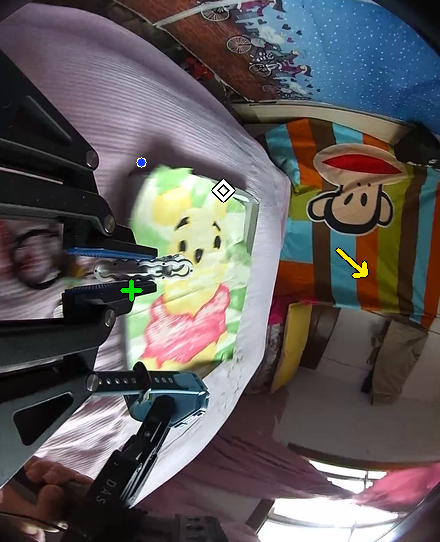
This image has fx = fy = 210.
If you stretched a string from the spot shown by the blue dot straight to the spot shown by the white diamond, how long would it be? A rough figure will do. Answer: About 14 centimeters.
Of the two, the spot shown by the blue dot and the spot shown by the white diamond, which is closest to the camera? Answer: The spot shown by the blue dot sits closer.
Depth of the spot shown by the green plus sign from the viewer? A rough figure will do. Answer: 9 centimeters, roughly.
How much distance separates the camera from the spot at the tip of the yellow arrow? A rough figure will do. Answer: 132 centimeters, roughly.
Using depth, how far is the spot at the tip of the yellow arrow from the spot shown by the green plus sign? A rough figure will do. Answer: It comes to 168 centimeters.
